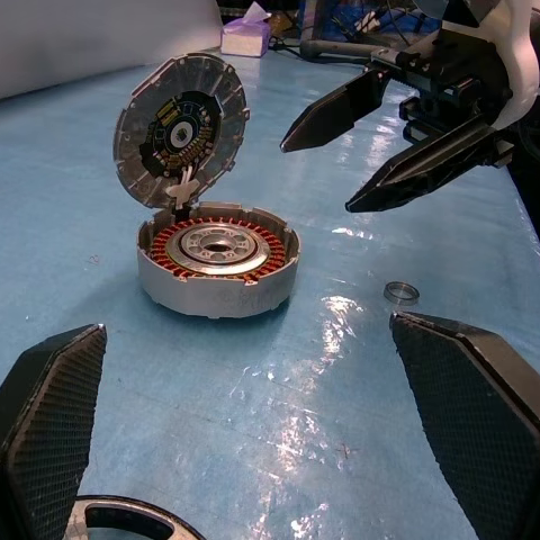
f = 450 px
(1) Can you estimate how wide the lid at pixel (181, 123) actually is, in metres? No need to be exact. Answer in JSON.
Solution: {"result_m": 0.08}
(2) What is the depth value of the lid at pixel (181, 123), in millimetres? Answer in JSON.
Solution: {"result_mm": 234}
